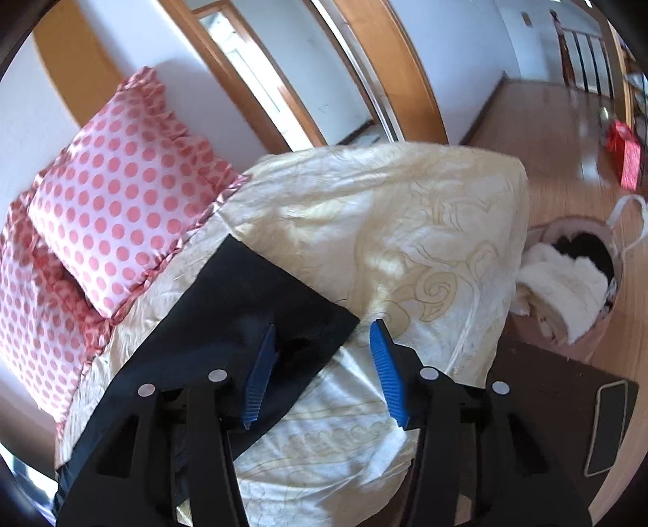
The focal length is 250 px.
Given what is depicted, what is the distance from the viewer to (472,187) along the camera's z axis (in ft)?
0.518

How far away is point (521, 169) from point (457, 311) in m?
0.147

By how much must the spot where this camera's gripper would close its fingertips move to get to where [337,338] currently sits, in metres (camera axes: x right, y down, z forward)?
(0.007, 0.005, 0.004)

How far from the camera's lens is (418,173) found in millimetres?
198

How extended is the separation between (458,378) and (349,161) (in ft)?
0.816

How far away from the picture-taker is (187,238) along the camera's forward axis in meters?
0.411

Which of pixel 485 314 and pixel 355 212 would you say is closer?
pixel 485 314

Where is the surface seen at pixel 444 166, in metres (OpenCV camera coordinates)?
(0.104, -0.084, 0.187)

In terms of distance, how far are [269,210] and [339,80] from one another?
2761 mm

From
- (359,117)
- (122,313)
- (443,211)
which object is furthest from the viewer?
(359,117)

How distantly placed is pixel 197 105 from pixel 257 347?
2.097ft

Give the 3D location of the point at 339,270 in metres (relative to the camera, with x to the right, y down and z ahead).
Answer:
(0.011, 0.004, 0.172)

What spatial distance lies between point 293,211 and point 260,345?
0.186 m

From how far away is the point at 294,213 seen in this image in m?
0.255

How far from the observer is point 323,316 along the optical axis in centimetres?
14.7

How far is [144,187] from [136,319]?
0.231 m

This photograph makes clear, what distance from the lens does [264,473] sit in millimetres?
97

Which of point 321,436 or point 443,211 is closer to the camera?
point 321,436

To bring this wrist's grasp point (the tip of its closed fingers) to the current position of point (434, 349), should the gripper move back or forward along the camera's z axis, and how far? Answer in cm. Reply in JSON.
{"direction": "back", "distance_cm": 1.9}

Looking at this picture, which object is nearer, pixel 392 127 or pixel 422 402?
pixel 422 402

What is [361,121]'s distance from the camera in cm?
258.7

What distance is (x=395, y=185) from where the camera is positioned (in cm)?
20.3

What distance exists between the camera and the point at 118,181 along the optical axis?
320mm

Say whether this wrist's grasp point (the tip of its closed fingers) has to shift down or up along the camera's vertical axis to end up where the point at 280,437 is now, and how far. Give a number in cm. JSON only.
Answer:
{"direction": "down", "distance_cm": 5.7}

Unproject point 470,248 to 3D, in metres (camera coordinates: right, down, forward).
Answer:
(0.089, -0.010, 0.133)

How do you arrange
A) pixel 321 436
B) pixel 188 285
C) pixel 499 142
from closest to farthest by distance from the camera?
pixel 321 436
pixel 188 285
pixel 499 142

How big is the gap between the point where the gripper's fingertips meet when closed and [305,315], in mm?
28
